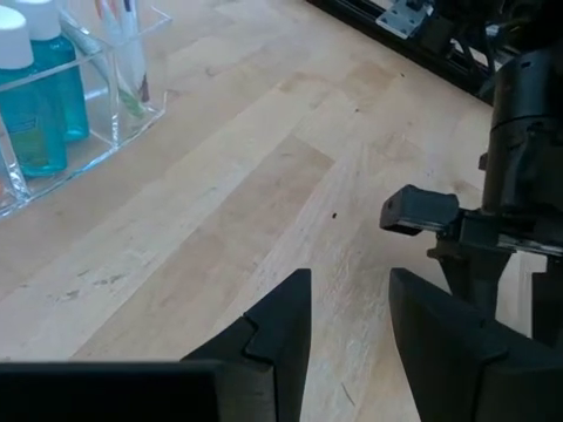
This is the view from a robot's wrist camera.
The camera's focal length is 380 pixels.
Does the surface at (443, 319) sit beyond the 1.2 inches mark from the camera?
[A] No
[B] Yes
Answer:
B
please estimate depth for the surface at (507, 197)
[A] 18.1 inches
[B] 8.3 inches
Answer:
B
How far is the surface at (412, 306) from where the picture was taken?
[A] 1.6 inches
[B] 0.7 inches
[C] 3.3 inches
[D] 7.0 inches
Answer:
C
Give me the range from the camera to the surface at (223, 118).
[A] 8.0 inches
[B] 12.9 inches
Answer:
B
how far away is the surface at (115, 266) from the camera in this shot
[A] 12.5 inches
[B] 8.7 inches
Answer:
B
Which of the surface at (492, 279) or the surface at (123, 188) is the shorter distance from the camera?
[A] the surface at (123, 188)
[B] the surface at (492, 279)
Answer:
B
